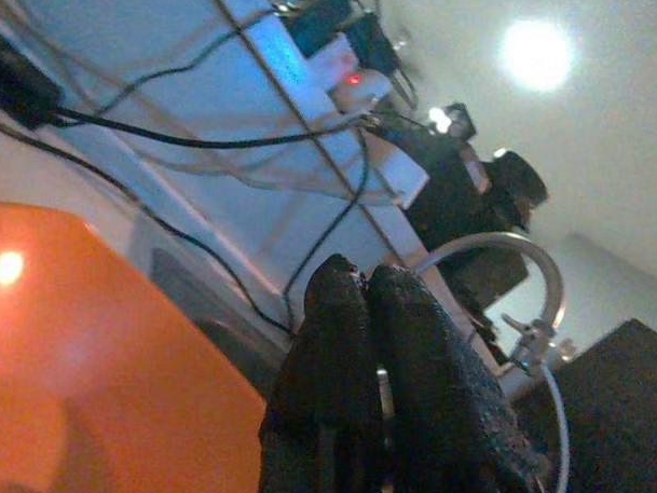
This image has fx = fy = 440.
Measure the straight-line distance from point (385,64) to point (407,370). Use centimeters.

52.9 cm

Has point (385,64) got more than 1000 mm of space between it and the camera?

no

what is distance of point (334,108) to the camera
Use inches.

18.9 in

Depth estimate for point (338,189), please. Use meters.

0.547 m

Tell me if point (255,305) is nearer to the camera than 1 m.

yes

